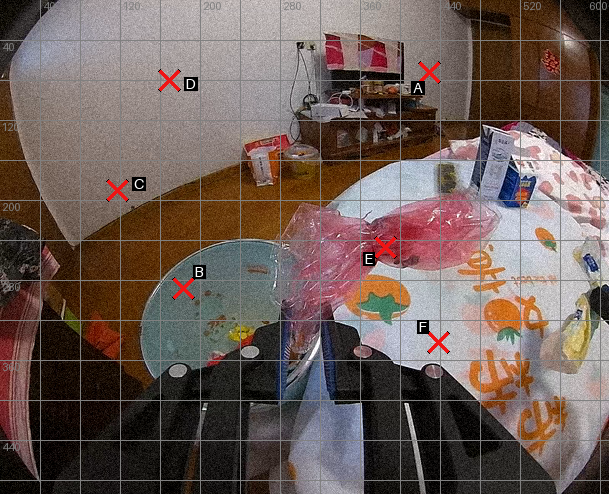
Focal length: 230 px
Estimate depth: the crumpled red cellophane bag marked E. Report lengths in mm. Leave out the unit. 97
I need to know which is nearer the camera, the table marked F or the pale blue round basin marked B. table
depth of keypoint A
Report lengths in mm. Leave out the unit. 2064
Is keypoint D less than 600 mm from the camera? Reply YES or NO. NO
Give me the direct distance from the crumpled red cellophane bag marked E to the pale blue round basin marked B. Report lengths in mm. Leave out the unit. 298
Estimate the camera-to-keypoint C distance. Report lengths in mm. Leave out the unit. 1430
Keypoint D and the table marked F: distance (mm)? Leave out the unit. 1989
